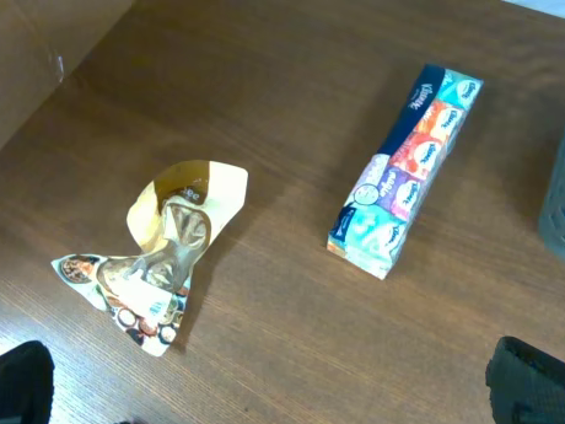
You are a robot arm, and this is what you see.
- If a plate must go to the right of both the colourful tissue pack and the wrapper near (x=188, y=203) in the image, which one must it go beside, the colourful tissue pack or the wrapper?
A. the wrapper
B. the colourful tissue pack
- B
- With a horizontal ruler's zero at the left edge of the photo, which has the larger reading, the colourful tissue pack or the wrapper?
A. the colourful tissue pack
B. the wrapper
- A
